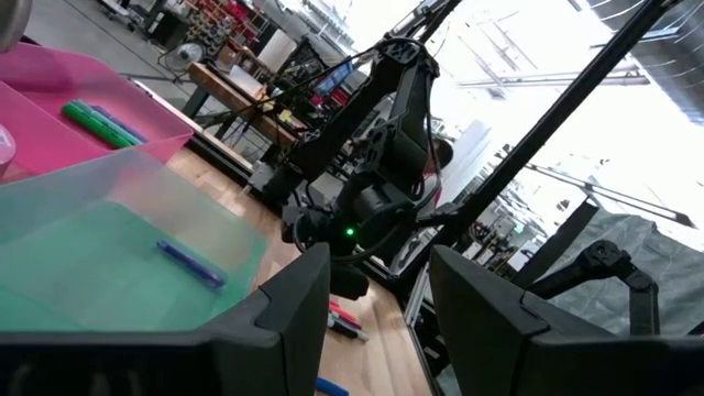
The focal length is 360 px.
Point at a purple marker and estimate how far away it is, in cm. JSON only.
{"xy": [196, 268], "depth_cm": 40.8}
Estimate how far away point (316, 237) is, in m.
0.466
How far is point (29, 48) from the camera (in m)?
0.444
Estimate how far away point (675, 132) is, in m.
3.093
